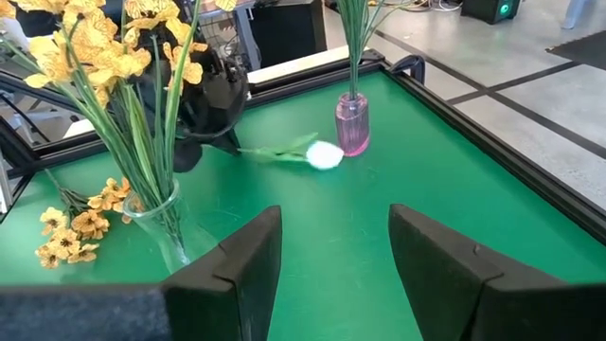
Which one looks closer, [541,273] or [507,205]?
[541,273]

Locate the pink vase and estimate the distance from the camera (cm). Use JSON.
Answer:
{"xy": [350, 134], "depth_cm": 44.0}

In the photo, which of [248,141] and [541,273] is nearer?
[541,273]

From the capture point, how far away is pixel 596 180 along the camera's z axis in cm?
137.1

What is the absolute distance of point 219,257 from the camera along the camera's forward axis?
67 mm

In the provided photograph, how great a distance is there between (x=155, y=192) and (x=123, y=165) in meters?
0.031

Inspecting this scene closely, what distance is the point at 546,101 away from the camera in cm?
184.6

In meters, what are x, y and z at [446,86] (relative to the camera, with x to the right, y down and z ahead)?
(1.034, -0.585, 2.181)

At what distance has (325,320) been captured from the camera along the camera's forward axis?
0.290 metres

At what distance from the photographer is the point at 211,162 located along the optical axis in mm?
516

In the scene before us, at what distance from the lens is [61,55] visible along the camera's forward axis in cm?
16.5

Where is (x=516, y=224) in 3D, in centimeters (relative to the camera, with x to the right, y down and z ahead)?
(23.3, 6.1, 33.0)

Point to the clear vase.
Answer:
(171,238)

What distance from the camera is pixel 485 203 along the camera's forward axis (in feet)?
1.174

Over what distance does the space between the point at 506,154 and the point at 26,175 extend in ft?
2.644

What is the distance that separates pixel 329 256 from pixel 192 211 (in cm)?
21.0

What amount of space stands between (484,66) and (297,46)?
1450 mm

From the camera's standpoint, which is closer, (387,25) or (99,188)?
(99,188)

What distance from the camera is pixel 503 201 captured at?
35.4cm
